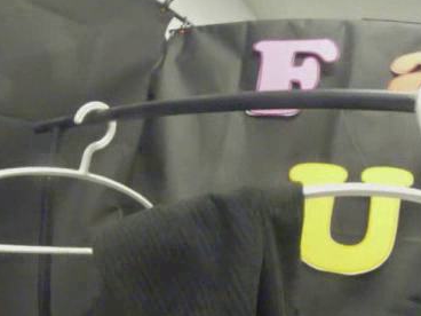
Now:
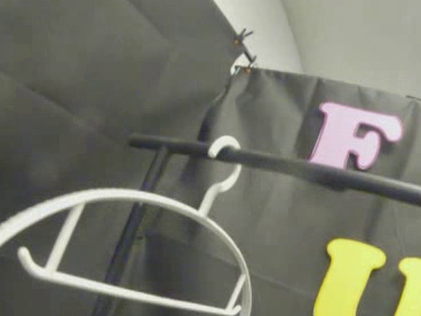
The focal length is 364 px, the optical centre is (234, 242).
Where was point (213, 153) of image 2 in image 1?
[80, 118]
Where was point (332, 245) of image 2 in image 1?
[294, 172]
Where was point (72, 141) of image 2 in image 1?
[23, 141]
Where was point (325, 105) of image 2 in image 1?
[259, 45]
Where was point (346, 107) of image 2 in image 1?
[279, 41]
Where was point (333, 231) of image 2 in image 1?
[294, 159]
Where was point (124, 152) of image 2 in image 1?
[76, 137]
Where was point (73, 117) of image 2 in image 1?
[17, 120]
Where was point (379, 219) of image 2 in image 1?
[334, 136]
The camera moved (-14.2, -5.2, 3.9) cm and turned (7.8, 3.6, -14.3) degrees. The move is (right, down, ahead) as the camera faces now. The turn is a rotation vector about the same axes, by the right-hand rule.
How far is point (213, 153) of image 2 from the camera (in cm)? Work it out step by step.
In image 1: (80, 118)
Lens distortion: too large to triangulate
Depth: about 36.3 cm
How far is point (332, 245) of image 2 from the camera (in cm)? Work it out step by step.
In image 1: (294, 172)
Lens distortion: too large to triangulate
Depth: about 99.7 cm
